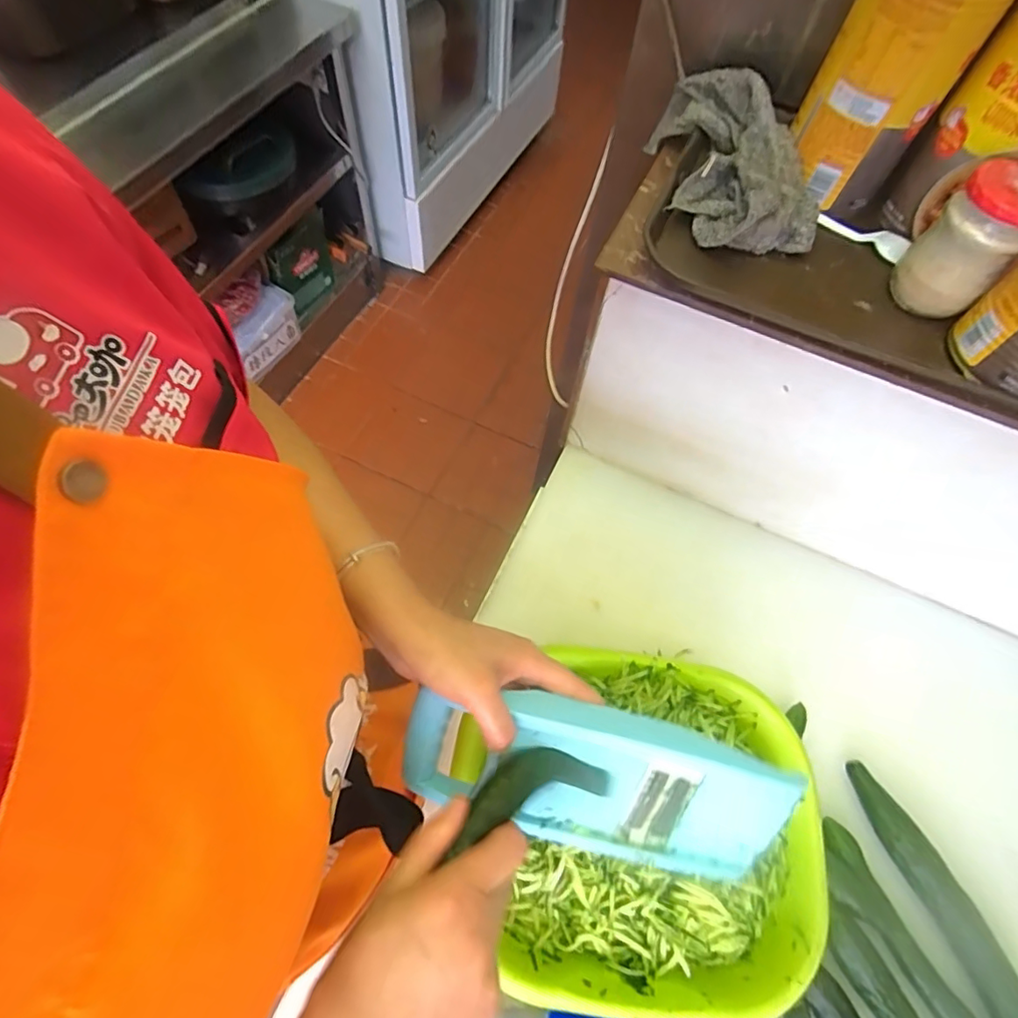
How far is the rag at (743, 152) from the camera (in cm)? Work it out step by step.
Edge pixels: (706, 71), (785, 254)
Real span ≈ 19.2 cm
Span in pixels = √((785 − 706)² + (254 − 71)²) = 199 px
Focal length ≈ 540 px
Distance = focal length × real span / span in pixels = 540 × 19.2 / 199 = 52.1 cm
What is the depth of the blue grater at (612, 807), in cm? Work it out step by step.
Edge pixels: (406, 728), (784, 828)
Real span ≈ 27.0 cm
Span in pixels = √((784 − 406)² + (828 − 728)²) = 391 px
Distance = focal length × real span / span in pixels = 540 × 27.0 / 391 = 37.3 cm
